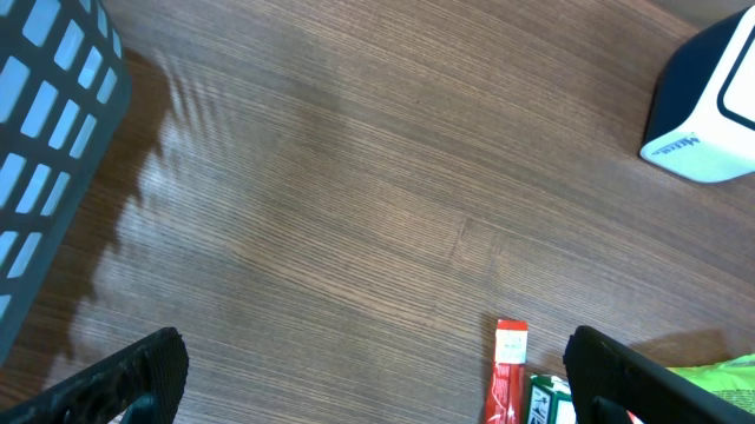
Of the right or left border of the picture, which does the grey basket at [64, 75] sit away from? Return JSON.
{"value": "right"}
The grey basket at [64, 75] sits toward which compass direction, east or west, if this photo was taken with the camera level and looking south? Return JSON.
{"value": "east"}
